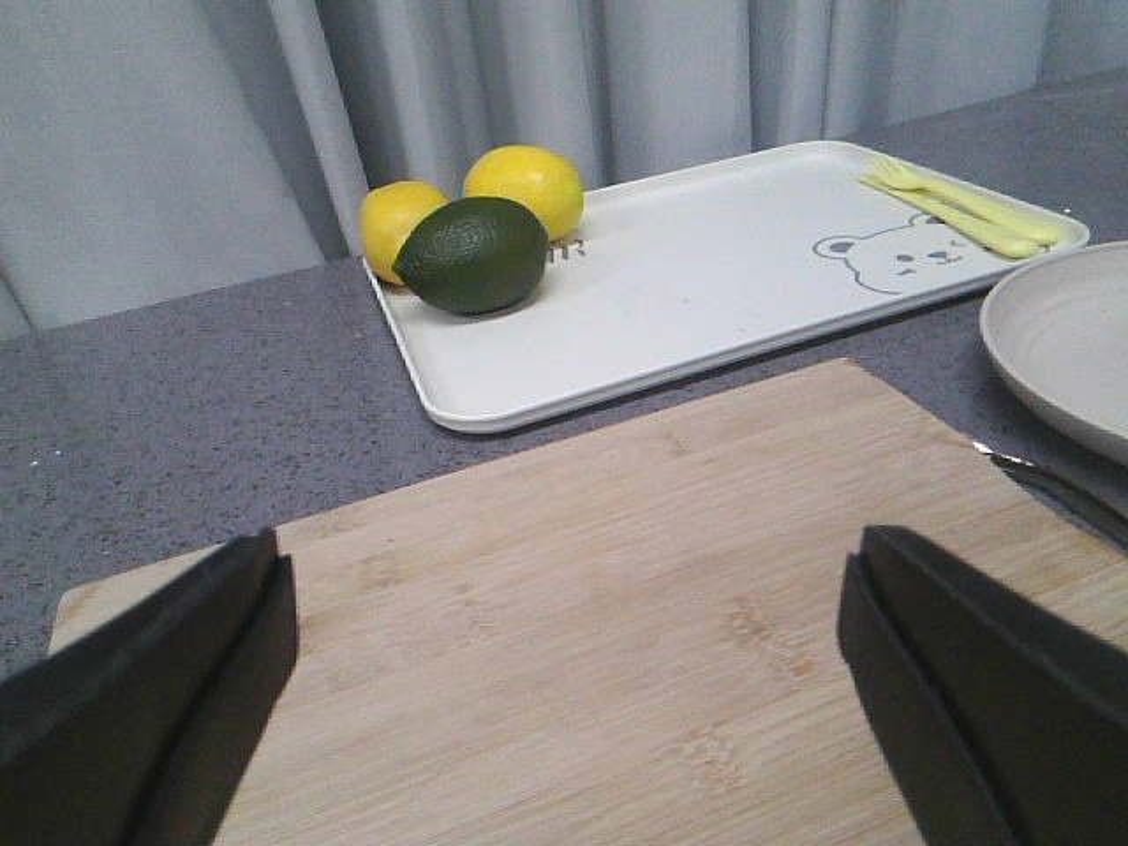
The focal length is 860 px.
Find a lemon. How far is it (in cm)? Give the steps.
Position in the image: (526, 175)
Edge pixels: (482, 158), (581, 211)
Span in the image = sqrt((581 - 482)**2 + (211 - 158)**2) = 112 px
Real span ~ 7.4 cm
Distance from the camera = focal length * real span / span in the image = 860 * 7.4 / 112 = 56.8 cm
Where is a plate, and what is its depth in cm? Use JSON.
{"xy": [1054, 318], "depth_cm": 41.1}
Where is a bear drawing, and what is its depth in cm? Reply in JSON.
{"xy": [903, 259], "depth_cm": 49.7}
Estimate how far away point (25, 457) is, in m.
0.433
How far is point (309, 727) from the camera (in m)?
0.248
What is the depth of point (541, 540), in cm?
30.5
